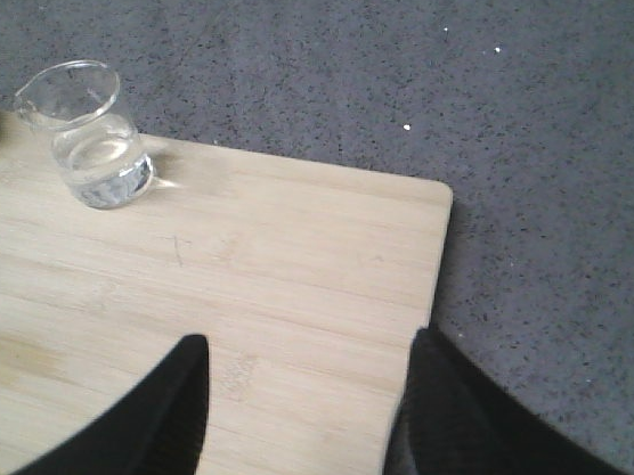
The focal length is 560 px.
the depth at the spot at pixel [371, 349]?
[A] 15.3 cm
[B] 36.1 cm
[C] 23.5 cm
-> [C]
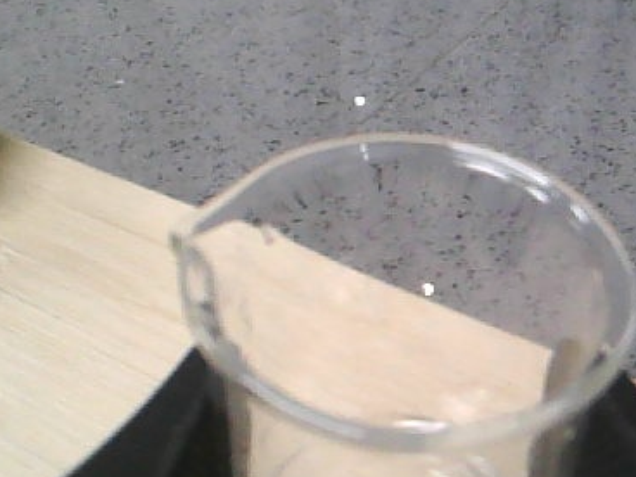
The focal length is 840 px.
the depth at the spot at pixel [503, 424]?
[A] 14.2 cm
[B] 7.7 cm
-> [B]
